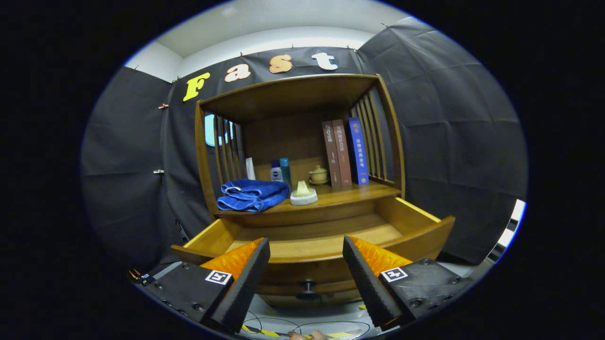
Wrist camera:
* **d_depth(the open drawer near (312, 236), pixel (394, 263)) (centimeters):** 32.6
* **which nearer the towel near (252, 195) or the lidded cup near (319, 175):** towel
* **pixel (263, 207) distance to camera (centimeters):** 36.1
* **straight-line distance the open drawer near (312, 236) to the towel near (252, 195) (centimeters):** 21.1
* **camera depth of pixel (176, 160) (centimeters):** 94.5
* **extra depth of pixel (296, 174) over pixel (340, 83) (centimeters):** 34.2
